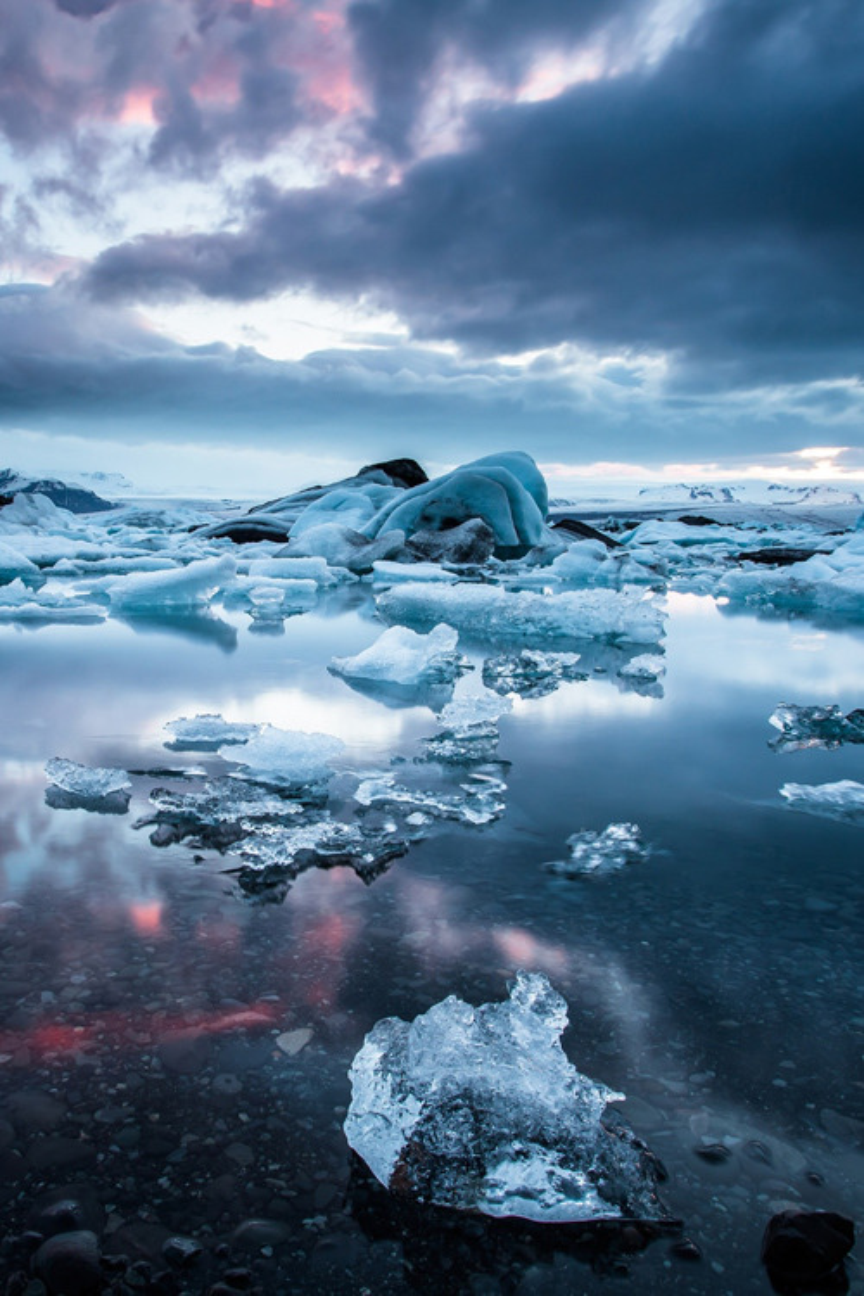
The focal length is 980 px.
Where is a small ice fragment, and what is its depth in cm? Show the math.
Position in the image: (493, 1113)
Edges: (358, 1054), (655, 1186)
Size in the image = √((655 − 358)² + (1186 − 1054)²) = 325 px
True size ≈ 45.0 cm
Depth = focal length × true size / size in the image = 980 × 45.0 / 325 = 135.7 cm
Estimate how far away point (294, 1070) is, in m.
1.408
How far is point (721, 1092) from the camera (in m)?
1.395
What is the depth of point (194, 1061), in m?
1.411
